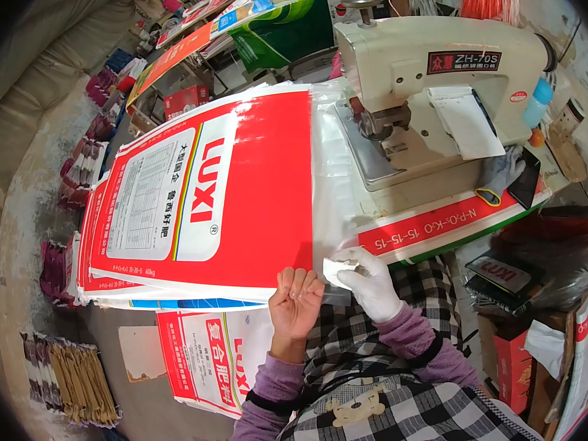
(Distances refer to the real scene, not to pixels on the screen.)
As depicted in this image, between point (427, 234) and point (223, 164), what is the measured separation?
482 millimetres

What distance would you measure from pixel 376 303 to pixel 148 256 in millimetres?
567

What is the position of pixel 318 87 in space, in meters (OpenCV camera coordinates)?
(0.067, -0.379, 0.567)

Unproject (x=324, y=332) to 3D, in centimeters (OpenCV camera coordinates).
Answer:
(6.8, 25.2, 46.4)

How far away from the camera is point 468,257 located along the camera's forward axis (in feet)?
2.930

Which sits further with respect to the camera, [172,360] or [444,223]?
[172,360]

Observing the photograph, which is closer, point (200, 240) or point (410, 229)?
point (410, 229)

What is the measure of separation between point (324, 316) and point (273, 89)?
64.1 cm

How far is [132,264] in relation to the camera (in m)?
0.547

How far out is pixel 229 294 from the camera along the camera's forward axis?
1.493ft

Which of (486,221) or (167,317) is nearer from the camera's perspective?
(486,221)

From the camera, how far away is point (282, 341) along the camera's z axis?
341mm

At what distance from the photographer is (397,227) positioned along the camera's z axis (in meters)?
0.419

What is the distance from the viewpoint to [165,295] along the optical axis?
496 millimetres

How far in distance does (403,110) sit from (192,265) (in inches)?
21.37

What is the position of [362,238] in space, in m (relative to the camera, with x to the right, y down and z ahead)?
(0.136, 0.037, 0.435)

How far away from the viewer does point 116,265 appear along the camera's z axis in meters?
0.580

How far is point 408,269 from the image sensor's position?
50.3 cm

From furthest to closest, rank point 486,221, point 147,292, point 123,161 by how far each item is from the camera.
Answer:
point 123,161
point 147,292
point 486,221

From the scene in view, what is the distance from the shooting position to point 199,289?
18.54 inches

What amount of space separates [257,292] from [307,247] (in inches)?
5.35

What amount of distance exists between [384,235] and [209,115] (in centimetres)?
59.3

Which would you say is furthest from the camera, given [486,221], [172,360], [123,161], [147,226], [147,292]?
[172,360]
